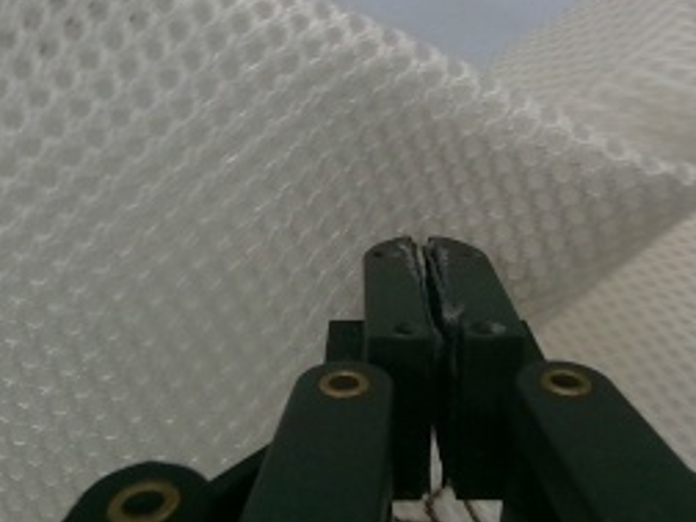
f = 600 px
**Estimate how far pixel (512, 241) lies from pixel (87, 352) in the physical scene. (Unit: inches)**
Roughly 4.3 in.

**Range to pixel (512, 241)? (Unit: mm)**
Approximately 142 mm.

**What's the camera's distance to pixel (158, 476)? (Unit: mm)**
Estimated at 66 mm.

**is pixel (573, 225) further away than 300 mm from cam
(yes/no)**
no

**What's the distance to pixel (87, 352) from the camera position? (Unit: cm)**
About 15.7 cm from the camera.

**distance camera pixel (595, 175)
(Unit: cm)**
That's 12.8 cm.

